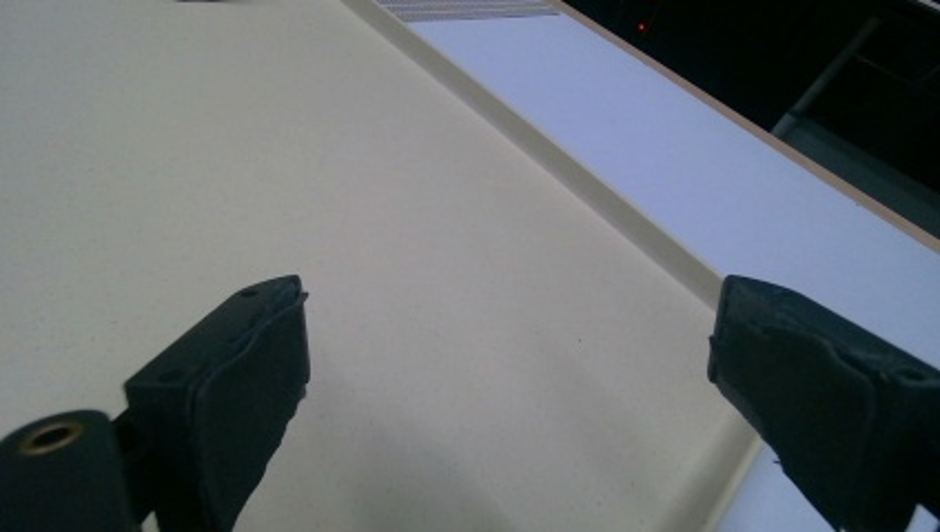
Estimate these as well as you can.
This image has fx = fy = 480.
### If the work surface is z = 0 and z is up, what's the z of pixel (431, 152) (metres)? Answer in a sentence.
It's 0.000 m up.

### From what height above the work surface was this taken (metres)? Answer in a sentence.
The camera is at 0.127 m.

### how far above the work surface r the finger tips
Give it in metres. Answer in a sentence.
The tips are 0.048 m up.

